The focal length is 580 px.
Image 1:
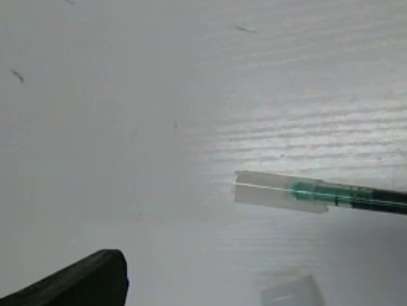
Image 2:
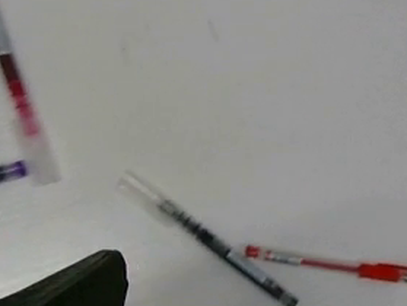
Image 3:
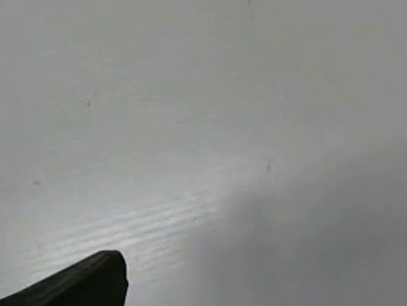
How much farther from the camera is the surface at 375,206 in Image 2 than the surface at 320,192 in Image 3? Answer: 5.4 cm
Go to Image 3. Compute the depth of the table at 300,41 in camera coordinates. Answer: 36.5 cm
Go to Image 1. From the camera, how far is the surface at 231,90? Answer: 27.4 cm
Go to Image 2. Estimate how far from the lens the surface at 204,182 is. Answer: 38.8 cm
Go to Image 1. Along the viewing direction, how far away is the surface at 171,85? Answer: 28.7 cm
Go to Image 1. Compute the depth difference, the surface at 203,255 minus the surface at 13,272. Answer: -4.9 cm
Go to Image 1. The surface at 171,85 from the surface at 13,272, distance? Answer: 13.9 cm
